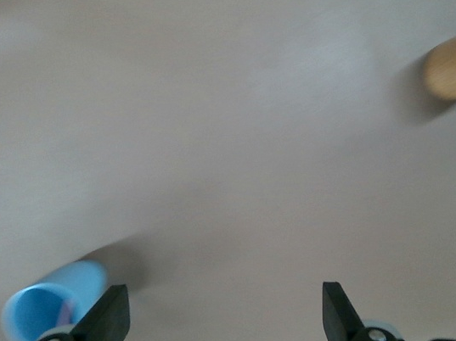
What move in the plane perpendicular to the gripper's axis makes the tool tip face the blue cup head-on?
Left 9.6 inches; down 5.3 inches

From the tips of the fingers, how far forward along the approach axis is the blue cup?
7.6 inches

